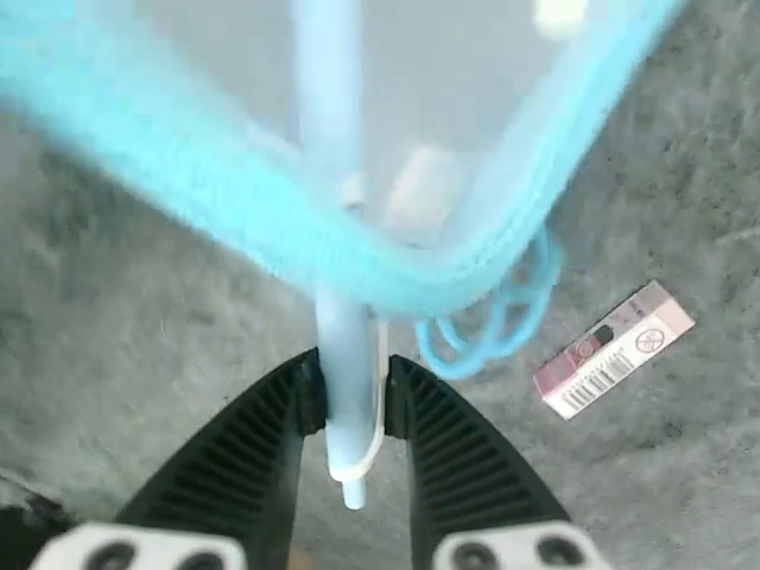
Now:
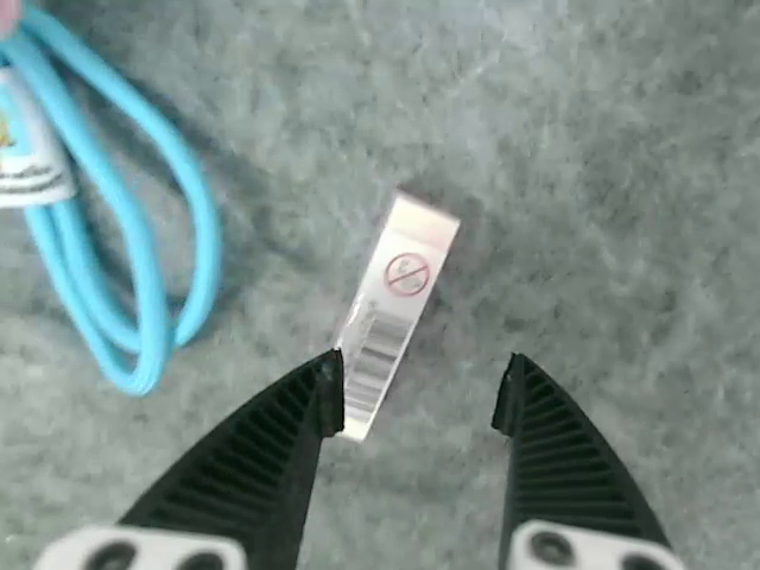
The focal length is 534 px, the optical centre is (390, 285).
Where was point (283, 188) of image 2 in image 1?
[583, 254]
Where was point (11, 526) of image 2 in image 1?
hidden
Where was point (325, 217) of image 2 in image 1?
[599, 282]
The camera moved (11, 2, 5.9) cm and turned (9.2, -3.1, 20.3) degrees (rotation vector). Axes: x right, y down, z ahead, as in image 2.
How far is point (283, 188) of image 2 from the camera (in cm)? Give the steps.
Match in image 1: (583, 254)
Lens distortion: small
Without the rotation = (583, 254) rotated by (-9.2, 3.1, -20.3) degrees = (606, 267)
Shift in x = 606 - 283 = 323 px
Pixels from centre = 606 - 390 = 216 px
Depth = (focal length · move right - pixels from centre · move ahead) / shift = (534 · 11 - 216 · 5.9) / 323 = (5874 - 1274.4) / 323 = 4599.6 / 323 = 14.2 cm
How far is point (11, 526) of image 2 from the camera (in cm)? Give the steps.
Match in image 1: hidden, so can't triangulate
Estimated depth ≈ 16.5 cm
